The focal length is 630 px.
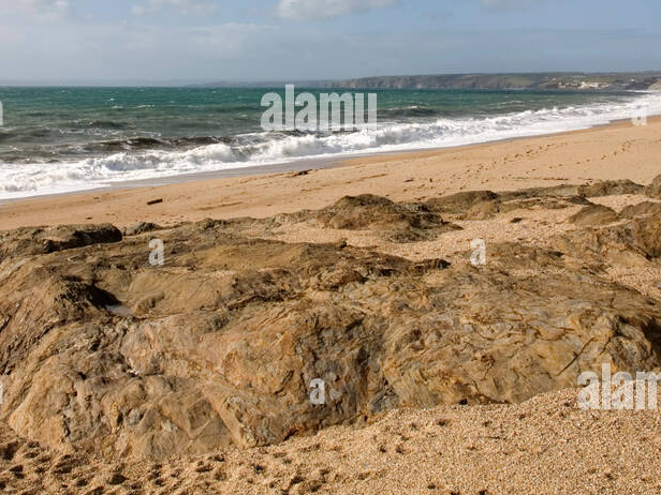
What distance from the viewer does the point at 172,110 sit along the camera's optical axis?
57.1 meters

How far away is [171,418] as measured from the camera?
467 centimetres

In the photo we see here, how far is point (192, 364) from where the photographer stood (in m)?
4.97

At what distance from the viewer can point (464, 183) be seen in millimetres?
13966

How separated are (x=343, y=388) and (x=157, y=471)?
1.35m

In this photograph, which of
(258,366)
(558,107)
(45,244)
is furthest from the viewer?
(558,107)

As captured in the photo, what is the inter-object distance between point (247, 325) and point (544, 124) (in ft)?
118

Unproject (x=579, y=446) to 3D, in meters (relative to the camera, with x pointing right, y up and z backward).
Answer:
(1.48, -1.15, -3.98)

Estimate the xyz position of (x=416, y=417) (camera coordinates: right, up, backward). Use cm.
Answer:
(58, -112, -448)

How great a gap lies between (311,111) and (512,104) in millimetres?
27381

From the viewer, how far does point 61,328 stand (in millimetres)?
5566

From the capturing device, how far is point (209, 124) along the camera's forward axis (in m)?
42.3

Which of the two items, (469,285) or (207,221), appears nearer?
(469,285)

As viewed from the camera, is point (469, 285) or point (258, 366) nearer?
point (258, 366)

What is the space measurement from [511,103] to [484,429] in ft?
256

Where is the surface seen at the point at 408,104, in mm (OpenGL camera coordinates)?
(9480, 17654, -75824)

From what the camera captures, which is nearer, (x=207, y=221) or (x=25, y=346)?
(x=25, y=346)

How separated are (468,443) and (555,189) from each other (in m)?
7.90

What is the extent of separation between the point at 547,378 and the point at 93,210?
39.3 feet

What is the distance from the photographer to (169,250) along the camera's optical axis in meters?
7.24

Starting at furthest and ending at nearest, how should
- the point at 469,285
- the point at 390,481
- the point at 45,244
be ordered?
the point at 45,244 > the point at 469,285 > the point at 390,481

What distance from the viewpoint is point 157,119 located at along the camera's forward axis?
1818 inches

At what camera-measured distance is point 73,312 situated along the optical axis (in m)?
5.72
